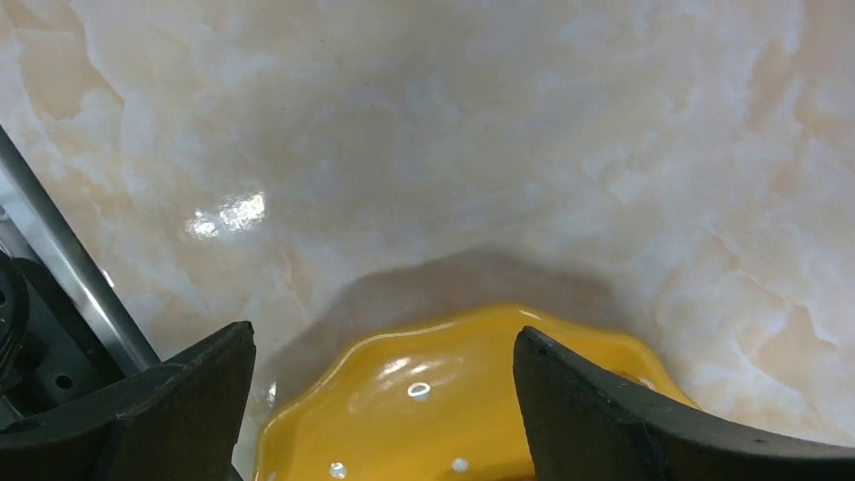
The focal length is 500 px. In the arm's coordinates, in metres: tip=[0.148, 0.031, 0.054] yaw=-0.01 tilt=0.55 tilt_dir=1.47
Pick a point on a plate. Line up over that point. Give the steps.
Plate: pixel (399, 437)
Where the gripper would land: (371, 287)
Gap right in the image: about 0.012 m
Gap up in the image: about -0.064 m
Image right, in the arm's axes = (cos(yaw), sin(yaw)) = (cos(-0.01), sin(-0.01)) = (1.000, -0.010)
Image up, in the arm's axes = (-sin(yaw), cos(yaw)) = (0.010, 1.000)
Move = gap right * image right + gap up * image up = 0.012 * (1.000, -0.010) + (-0.064) * (0.010, 1.000) = (0.011, -0.064) m
Target = tip + move = (0.148, 0.031) + (0.011, -0.064) = (0.159, -0.033) m
Length of the move = sqrt(0.011^2 + (-0.064)^2) = 0.065 m
Lined up before moving (within 0.02 m)? 0.065 >= 0.02, so no
